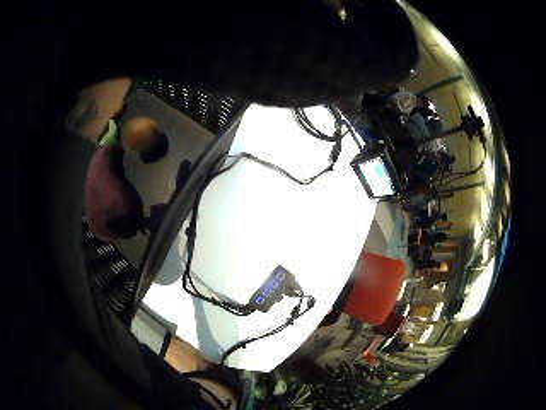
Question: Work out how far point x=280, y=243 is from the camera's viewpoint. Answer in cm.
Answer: I'd estimate 21.9 cm.

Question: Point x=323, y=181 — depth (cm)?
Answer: Roughly 27.1 cm from the viewpoint.

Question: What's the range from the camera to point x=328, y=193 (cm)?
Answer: 27.2 cm.

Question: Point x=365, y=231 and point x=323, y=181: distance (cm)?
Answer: My estimate is 20.9 cm.

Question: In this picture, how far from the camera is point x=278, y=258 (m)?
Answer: It's about 0.215 m away.

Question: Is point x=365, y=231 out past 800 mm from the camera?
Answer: nope

